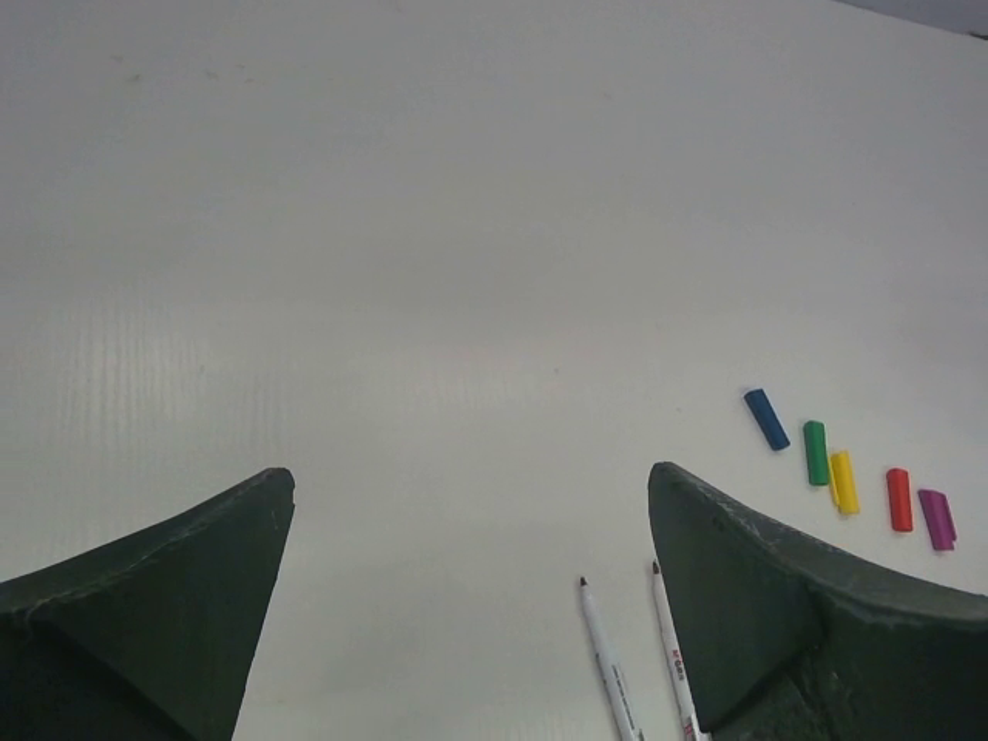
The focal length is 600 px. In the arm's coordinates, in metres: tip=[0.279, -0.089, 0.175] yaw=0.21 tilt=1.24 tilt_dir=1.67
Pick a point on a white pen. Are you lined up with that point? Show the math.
White pen: at (612, 675)
Going straight down, the gripper lands at: (373, 545)
Offset right in the picture ≈ 0.124 m
Offset up in the picture ≈ -0.059 m
Picture right, in the arm's axes = (cos(yaw), sin(yaw)) = (cos(0.21), sin(0.21)) = (0.978, 0.208)
Picture up, in the arm's axes = (-sin(yaw), cos(yaw)) = (-0.208, 0.978)
Move = offset right · picture right + offset up · picture up = 0.124 · (0.978, 0.208) + (-0.059) · (-0.208, 0.978) = (0.134, -0.032) m
Target = tip + move = (0.279, -0.089) + (0.134, -0.032) = (0.413, -0.121) m
Length of the move = √(0.134² + (-0.032)²) = 0.138 m
Lined up (within 0.02 m)? 0.138 ≥ 0.02, so no
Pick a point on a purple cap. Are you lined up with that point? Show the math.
Purple cap: at (934, 502)
Going straight down, the gripper lands at: (373, 545)
Offset right in the picture ≈ 0.381 m
Offset up in the picture ≈ 0.041 m
Picture right, in the arm's axes = (cos(yaw), sin(yaw)) = (cos(0.21), sin(0.21)) = (0.978, 0.208)
Picture up, in the arm's axes = (-sin(yaw), cos(yaw)) = (-0.208, 0.978)
Move = offset right · picture right + offset up · picture up = 0.381 · (0.978, 0.208) + 0.041 · (-0.208, 0.978) = (0.364, 0.119) m
Target = tip + move = (0.279, -0.089) + (0.364, 0.119) = (0.643, 0.030) m
Length of the move = √(0.364² + 0.119²) = 0.383 m
Lined up (within 0.02 m)? 0.383 ≥ 0.02, so no
